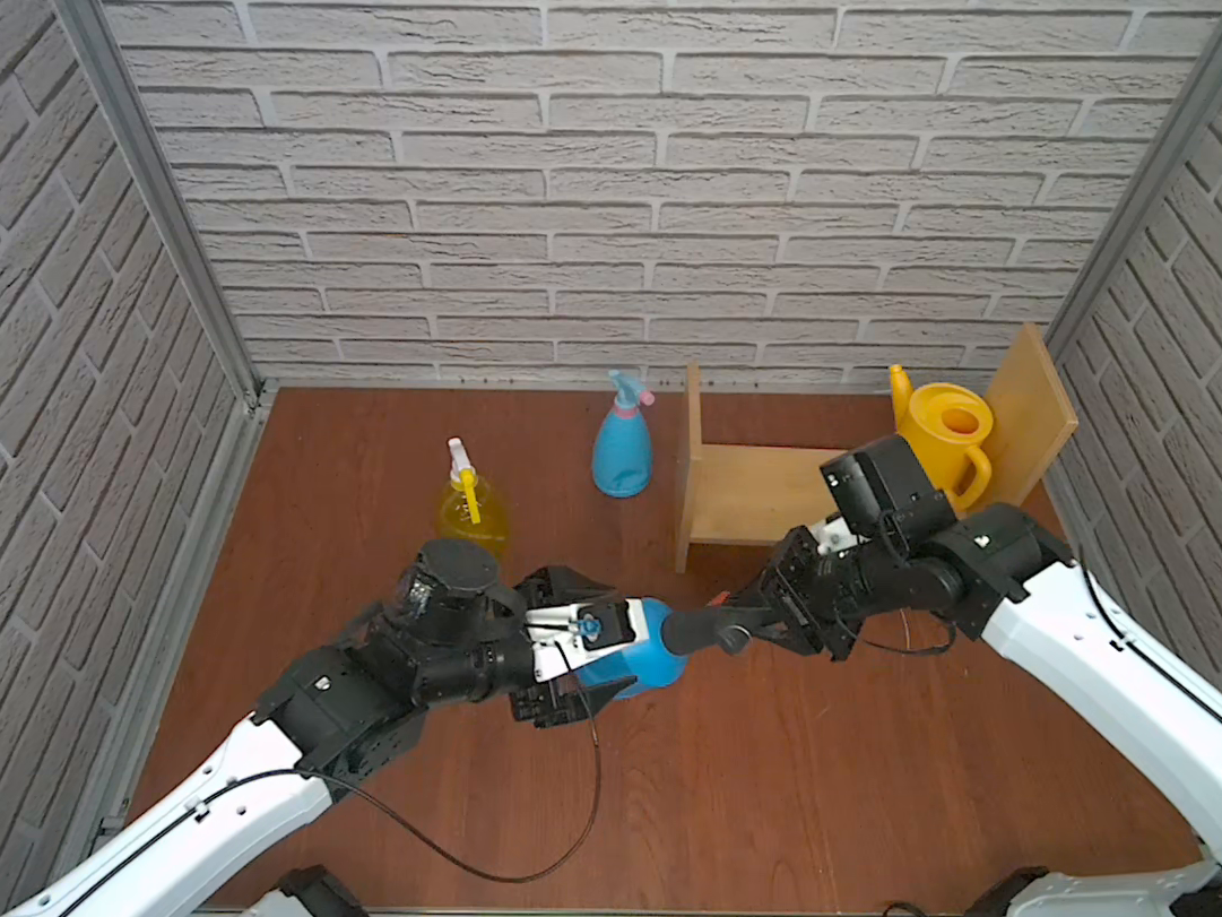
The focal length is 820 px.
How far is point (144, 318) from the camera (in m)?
0.990
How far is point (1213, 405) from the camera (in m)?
0.898
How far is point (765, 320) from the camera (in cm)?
117.9
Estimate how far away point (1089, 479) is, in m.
1.130
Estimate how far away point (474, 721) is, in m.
0.905
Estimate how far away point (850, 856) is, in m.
0.824
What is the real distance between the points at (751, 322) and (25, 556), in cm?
91.2
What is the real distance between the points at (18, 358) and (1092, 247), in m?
1.243
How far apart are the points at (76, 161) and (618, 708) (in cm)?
82.5
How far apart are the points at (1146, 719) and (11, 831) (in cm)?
94.1
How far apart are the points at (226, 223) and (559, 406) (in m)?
0.505
